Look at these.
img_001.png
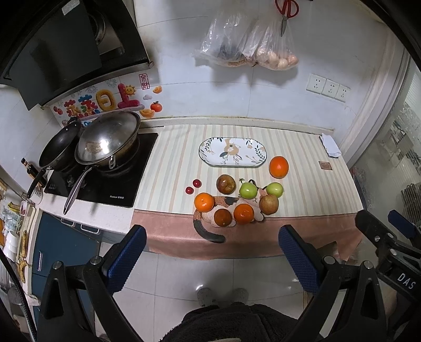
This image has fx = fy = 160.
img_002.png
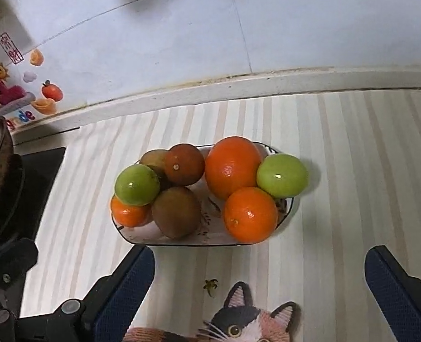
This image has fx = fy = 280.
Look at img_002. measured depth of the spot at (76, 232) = 0.458 metres
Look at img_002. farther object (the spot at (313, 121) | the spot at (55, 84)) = the spot at (55, 84)
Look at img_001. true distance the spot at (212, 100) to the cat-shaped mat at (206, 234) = 0.530 metres
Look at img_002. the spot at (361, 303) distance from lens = 0.268 metres
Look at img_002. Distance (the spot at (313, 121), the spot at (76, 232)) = 0.453 metres
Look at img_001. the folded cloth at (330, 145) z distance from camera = 0.569 metres
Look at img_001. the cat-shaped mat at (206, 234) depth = 0.365 metres
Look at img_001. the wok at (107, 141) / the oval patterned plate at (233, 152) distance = 0.408 metres
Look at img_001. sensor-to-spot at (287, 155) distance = 0.527 metres
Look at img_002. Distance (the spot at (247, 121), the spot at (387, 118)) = 0.239 metres
